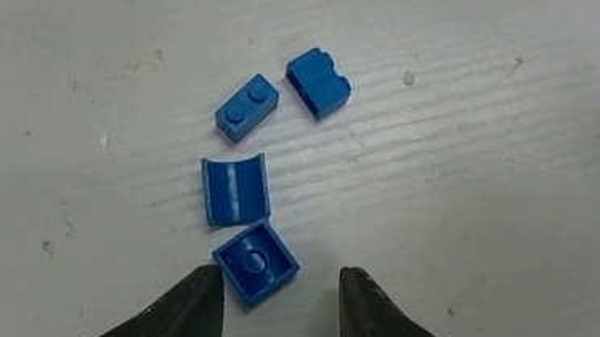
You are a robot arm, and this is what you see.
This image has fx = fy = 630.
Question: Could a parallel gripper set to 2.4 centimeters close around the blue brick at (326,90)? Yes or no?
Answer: yes

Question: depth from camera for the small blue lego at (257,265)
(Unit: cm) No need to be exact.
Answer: 16

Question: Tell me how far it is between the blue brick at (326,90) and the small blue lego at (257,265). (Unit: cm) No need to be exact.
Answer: 5

